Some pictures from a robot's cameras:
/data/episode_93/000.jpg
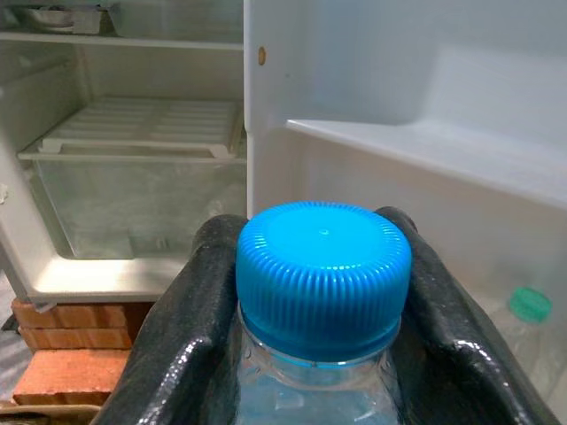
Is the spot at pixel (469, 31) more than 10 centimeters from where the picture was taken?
yes
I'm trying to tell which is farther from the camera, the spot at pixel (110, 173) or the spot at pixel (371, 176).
Probably the spot at pixel (110, 173).
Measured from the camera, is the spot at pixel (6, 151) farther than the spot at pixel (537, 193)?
yes
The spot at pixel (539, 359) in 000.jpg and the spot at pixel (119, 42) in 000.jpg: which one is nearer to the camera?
The spot at pixel (539, 359) in 000.jpg is nearer the lens.
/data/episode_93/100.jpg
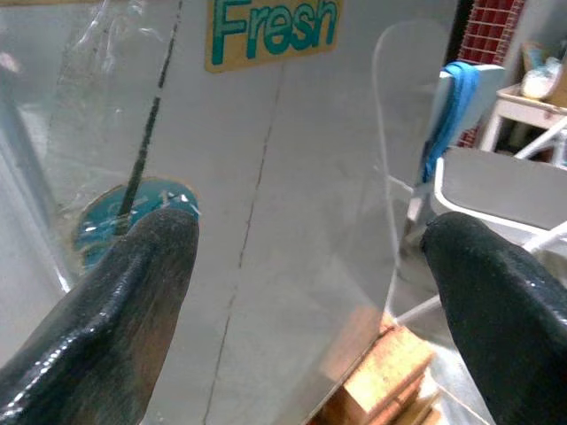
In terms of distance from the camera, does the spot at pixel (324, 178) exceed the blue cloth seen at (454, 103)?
no
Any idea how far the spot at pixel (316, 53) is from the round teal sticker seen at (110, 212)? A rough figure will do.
About 17 centimeters.
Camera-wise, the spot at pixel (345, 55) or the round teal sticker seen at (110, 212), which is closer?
The round teal sticker seen at (110, 212) is closer.
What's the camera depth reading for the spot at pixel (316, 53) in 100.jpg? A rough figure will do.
I'd say 25 centimeters.
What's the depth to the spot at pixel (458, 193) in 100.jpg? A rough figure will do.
86 centimeters.
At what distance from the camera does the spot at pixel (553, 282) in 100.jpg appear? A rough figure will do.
It's roughly 7 centimeters from the lens.
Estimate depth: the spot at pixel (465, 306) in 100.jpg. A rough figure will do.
I'd say 8 centimeters.
